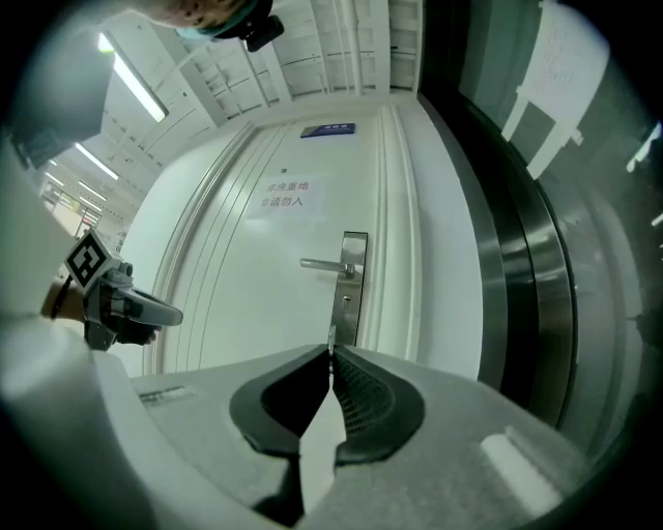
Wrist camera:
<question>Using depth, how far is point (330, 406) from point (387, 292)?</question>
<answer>It's about 32 cm.</answer>
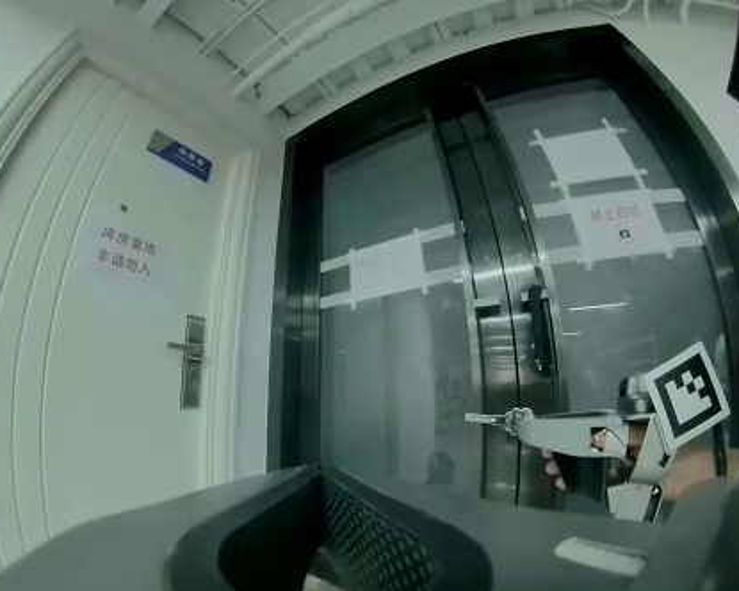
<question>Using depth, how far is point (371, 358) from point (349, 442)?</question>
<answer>It's about 35 cm.</answer>
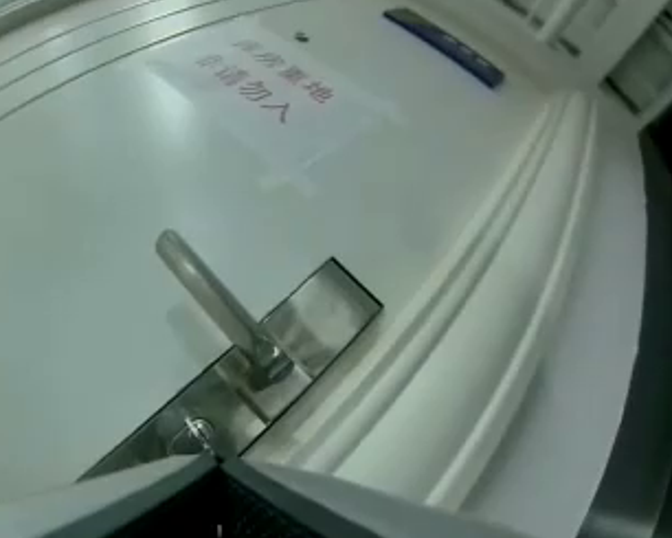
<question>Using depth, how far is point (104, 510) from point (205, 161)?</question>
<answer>It's about 35 cm.</answer>
